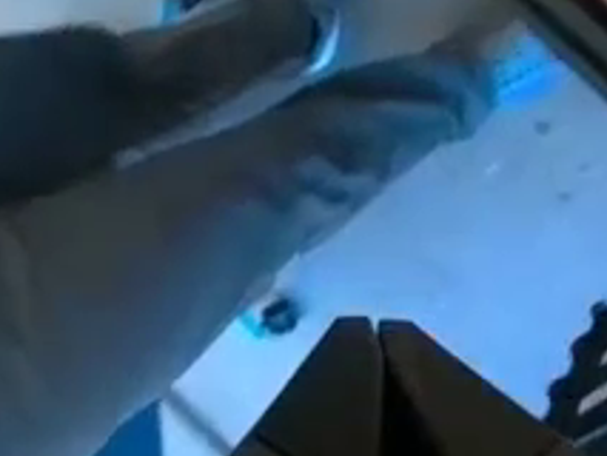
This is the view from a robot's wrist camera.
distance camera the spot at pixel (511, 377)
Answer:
1.54 m
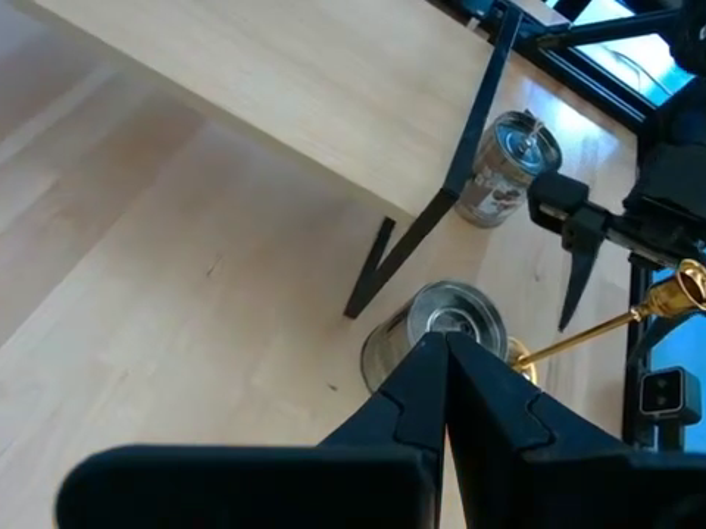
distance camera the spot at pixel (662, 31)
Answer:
0.56 m
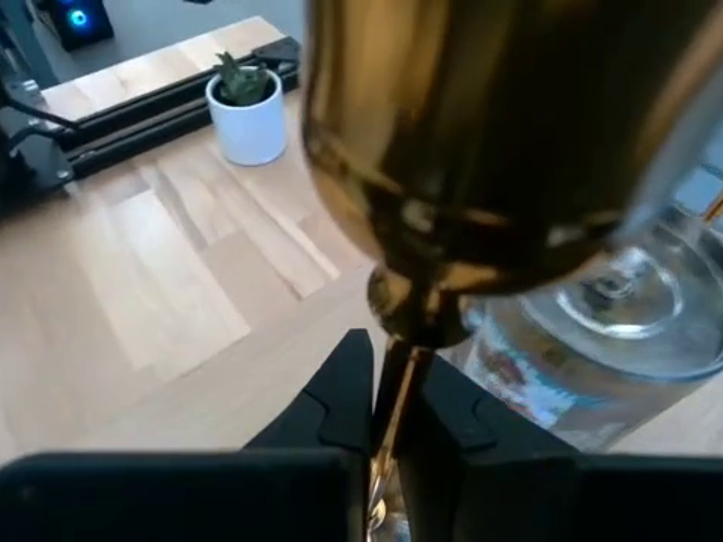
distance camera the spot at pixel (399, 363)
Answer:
0.08 m
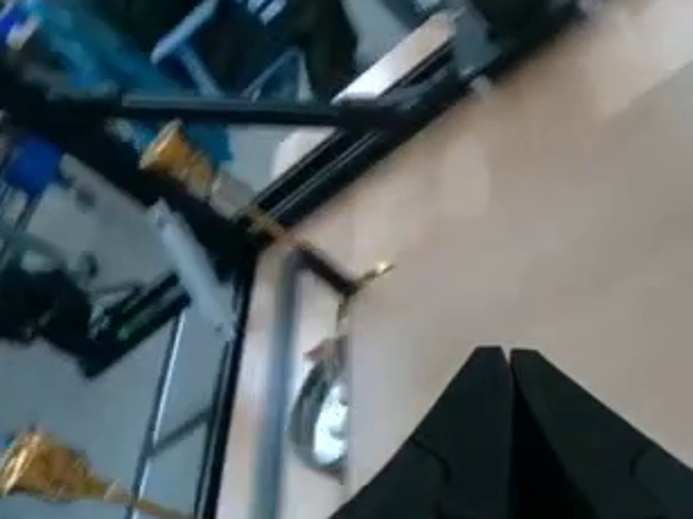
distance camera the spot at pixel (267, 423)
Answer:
0.57 m
